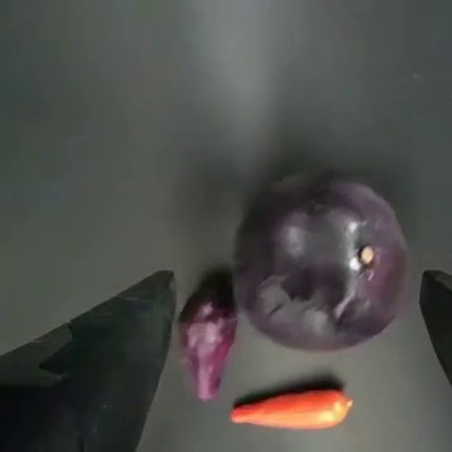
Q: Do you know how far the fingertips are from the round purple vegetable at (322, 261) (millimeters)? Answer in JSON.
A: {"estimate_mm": 26}
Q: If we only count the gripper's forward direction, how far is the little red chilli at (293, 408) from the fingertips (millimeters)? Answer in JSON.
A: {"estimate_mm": 52}
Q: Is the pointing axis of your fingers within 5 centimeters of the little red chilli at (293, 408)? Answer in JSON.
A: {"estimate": false}
